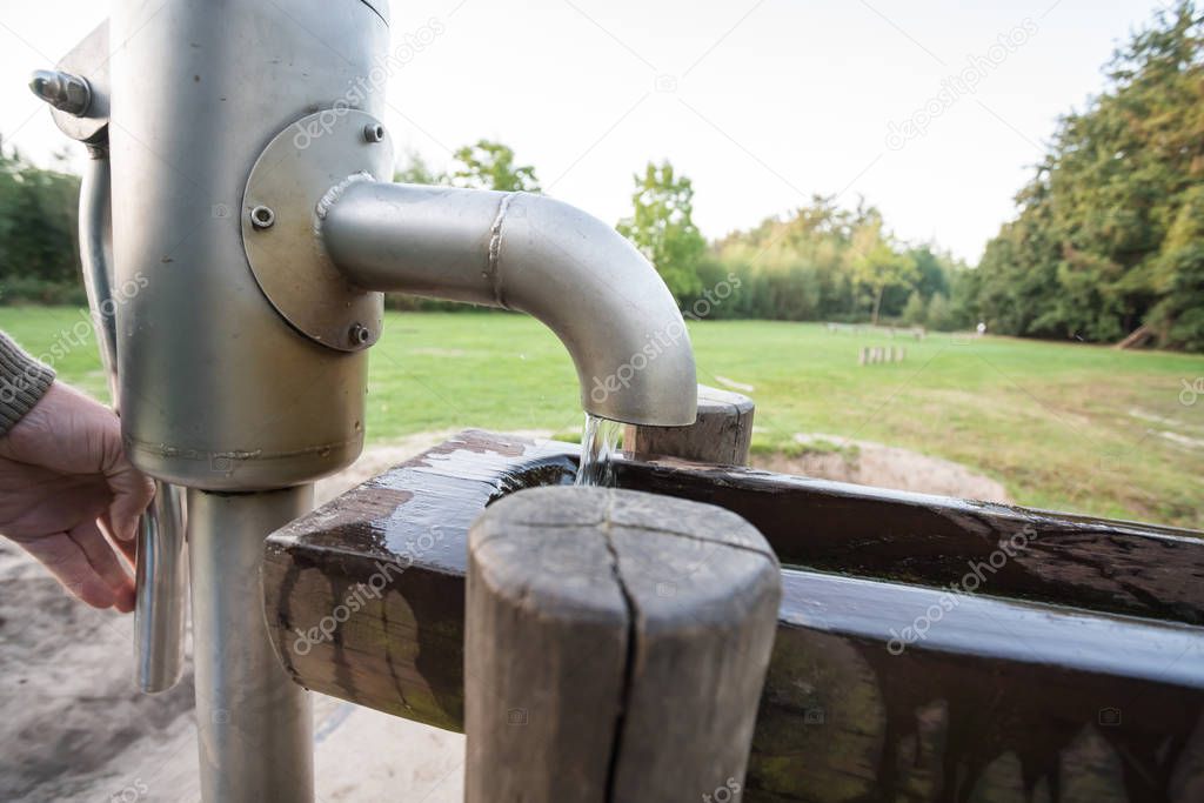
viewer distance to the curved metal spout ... 19.2 inches.
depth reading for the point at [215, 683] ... 22.8 inches.
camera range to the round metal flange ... 20.1 inches.
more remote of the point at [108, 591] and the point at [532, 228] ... The point at [108, 591].
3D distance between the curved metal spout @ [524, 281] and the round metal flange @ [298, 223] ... 6.5 inches.
